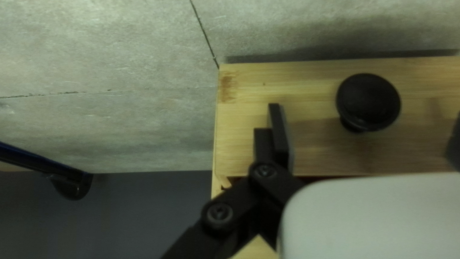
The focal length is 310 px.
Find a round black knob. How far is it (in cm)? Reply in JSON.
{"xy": [368, 101], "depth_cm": 16.1}
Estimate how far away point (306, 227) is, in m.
0.07
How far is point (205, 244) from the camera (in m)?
0.09
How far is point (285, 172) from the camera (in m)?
0.10
